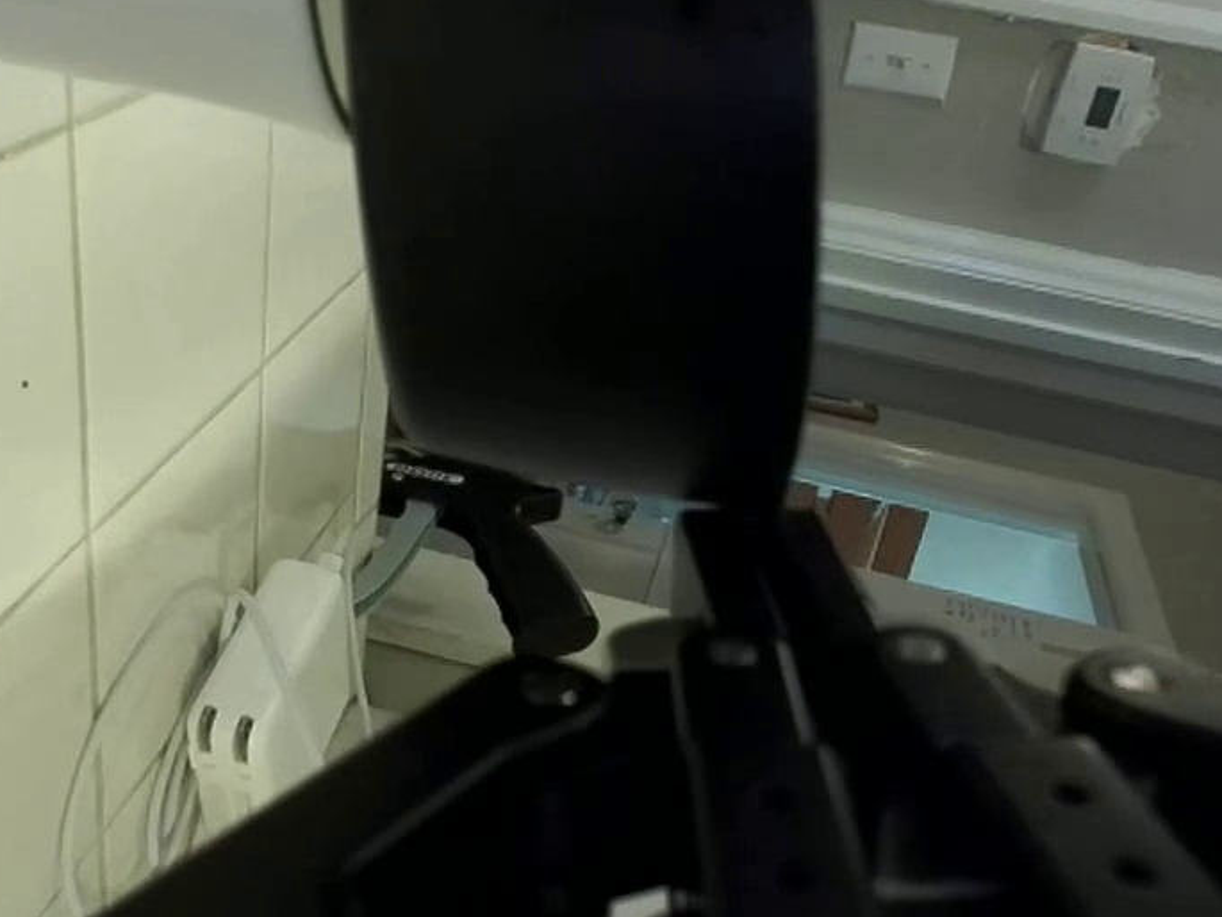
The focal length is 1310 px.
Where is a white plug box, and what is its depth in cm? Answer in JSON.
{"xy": [899, 59], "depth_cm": 144.6}
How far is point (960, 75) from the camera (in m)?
1.441
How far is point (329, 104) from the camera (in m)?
0.172
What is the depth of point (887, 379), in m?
1.553
